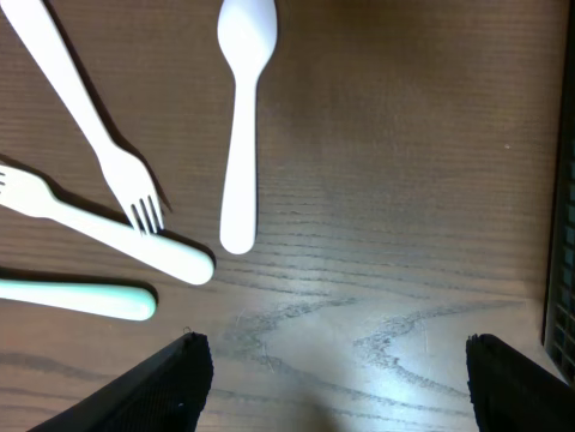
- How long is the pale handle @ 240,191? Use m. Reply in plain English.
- The span of the pale handle @ 240,191 along its longest direction is 0.102 metres.
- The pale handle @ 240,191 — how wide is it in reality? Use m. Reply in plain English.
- The breadth of the pale handle @ 240,191 is about 0.018 metres.
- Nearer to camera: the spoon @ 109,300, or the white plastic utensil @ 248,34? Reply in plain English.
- The nearer to the camera, of the spoon @ 109,300 and the white plastic utensil @ 248,34, is the white plastic utensil.
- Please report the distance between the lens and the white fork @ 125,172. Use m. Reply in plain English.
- From where the picture was taken, the white fork @ 125,172 is about 0.234 metres away.
